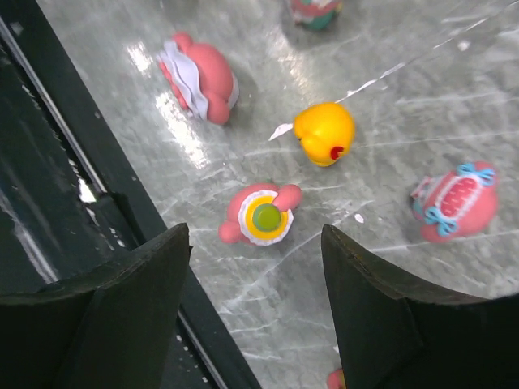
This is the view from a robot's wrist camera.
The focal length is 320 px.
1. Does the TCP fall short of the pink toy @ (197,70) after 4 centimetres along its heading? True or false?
True.
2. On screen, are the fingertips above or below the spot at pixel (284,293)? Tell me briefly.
In the shot, the fingertips are above the spot at pixel (284,293).
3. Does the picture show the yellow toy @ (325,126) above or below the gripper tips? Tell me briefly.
In the picture, the yellow toy @ (325,126) is above the gripper tips.
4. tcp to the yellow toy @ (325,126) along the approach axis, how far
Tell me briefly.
About 6.5 centimetres, forward only.
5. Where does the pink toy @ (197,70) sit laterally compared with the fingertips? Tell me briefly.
For the pink toy @ (197,70): 3.3 centimetres left.
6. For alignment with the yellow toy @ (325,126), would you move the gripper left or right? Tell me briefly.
Confirmed: right.
